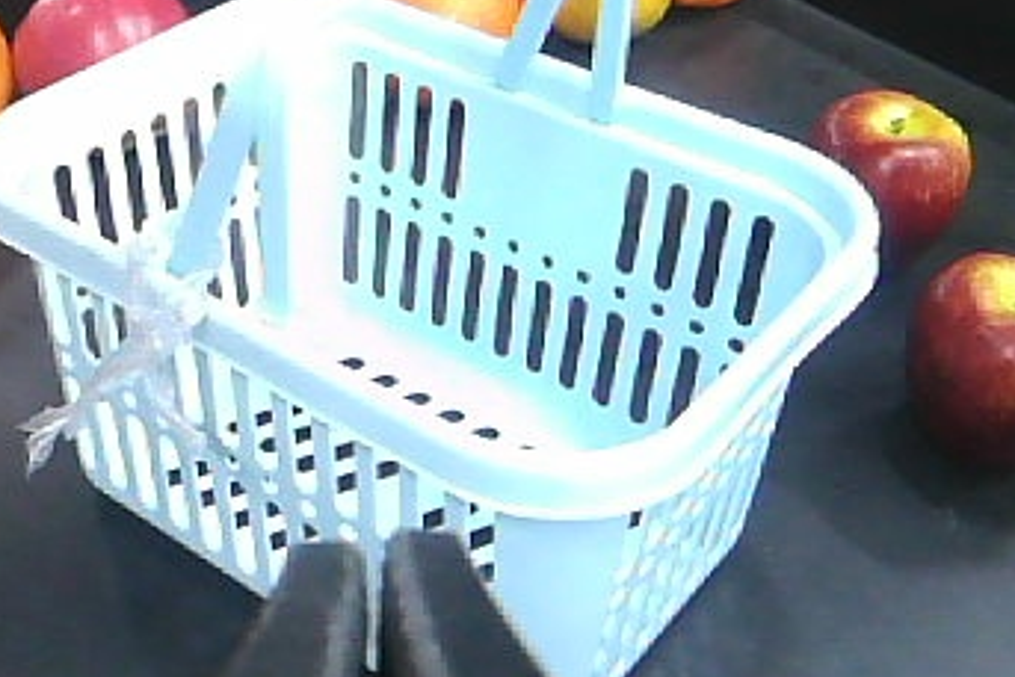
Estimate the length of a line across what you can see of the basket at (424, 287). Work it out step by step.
Actual span ≈ 28.9 cm
Edge pixels: (223, 6), (665, 624)
Apparent span = √((665 - 223)² + (624 - 6)²) = 760 px
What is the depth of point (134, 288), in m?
0.444
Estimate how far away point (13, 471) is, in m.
0.587
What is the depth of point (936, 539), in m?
0.560
